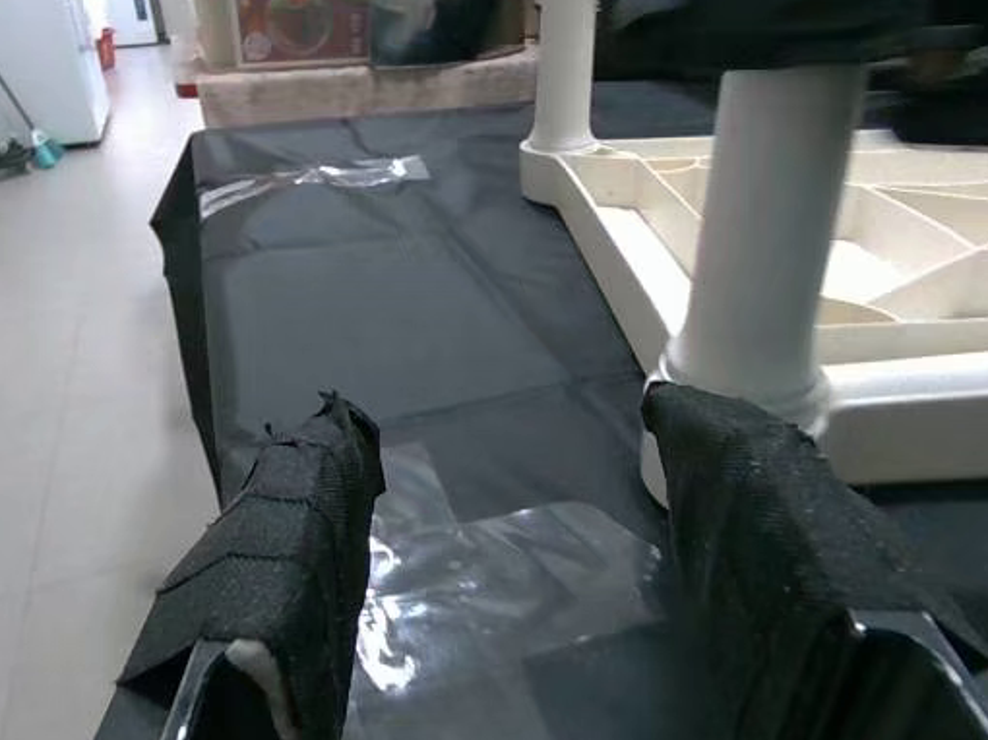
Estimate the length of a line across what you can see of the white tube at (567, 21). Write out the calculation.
Actual size: about 3.2 cm
Opposite edges: (541, 20), (593, 22)
Apparent size = sqrt((593 - 541)^2 + (22 - 20)^2) = 52 px
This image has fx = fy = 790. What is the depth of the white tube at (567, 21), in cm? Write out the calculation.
Distance = focal length * actual size / apparent size = 790 * 3.2 / 52 = 48.6 cm
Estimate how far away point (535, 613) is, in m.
0.214
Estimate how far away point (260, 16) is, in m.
1.067
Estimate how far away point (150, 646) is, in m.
0.062
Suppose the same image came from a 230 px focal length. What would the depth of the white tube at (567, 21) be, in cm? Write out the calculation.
Distance = focal length * actual size / apparent size = 230 * 3.2 / 52 = 14.2 cm
